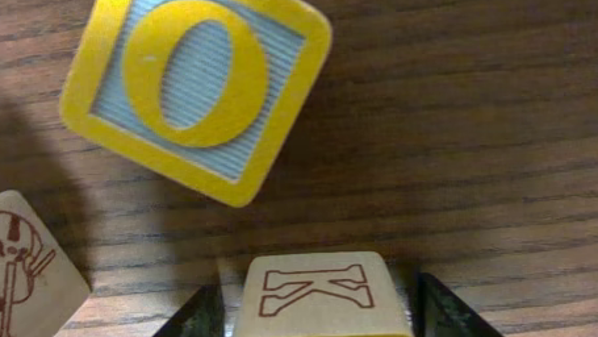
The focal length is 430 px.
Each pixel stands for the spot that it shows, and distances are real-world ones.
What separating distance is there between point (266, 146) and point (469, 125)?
0.164 ft

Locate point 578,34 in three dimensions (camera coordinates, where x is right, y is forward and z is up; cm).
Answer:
(5.7, 8.4, 2.7)

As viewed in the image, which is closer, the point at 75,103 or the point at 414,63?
the point at 75,103

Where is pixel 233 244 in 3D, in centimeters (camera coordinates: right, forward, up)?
(-1.5, 9.6, -1.7)

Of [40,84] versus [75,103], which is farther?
[40,84]

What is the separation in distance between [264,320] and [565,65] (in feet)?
0.255

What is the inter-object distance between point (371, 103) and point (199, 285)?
56mm

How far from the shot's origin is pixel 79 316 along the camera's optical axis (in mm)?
100

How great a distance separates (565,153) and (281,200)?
6.2cm

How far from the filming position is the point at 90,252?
0.316ft

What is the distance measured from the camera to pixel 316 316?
0.236 ft

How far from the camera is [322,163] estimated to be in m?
0.091

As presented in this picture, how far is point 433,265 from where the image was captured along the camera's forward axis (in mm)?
96

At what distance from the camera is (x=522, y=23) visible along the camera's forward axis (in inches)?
3.30

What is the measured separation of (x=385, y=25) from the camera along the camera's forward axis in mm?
84

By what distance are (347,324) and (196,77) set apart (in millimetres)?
45

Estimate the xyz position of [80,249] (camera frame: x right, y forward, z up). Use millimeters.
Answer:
(-49, 96, -18)

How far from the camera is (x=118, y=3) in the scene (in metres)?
0.056

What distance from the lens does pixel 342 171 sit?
9.1 centimetres

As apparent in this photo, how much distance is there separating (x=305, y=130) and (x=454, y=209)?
3.7cm
